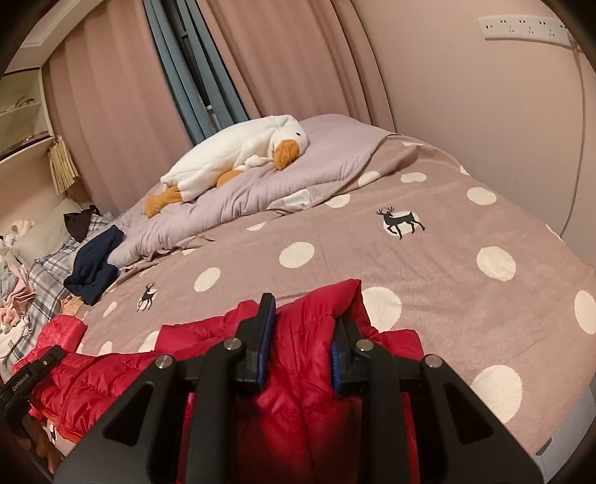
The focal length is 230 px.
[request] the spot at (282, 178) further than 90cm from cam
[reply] no
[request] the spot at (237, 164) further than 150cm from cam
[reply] no
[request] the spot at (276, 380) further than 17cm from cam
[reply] no
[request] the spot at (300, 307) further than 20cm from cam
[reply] no
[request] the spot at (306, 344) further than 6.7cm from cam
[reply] yes
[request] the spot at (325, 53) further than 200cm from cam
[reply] no
